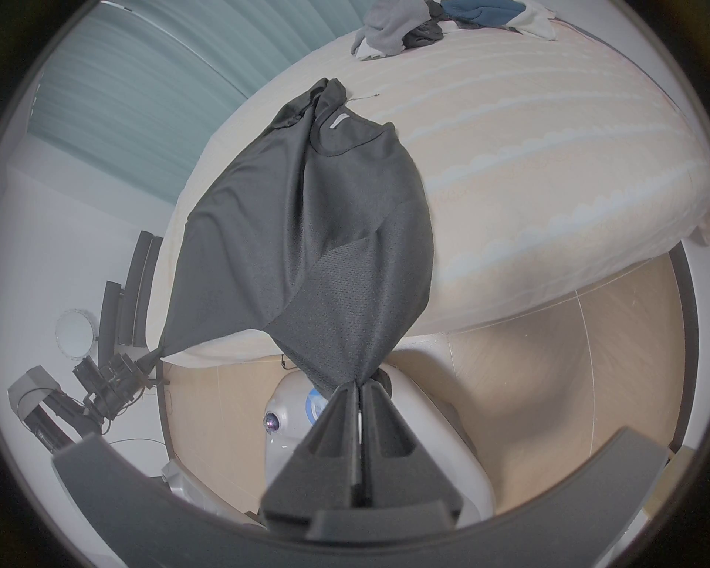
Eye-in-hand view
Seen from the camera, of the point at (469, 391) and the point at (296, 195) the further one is the point at (469, 391).
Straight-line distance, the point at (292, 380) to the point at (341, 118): 50.2 cm.
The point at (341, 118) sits 22.6 cm from the camera.
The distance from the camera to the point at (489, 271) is 12.2 cm.
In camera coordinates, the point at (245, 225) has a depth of 25.9 cm.
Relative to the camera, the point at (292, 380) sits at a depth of 39.2 cm.
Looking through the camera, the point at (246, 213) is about 26.9 cm away.
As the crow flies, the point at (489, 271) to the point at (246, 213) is 32.4 cm.
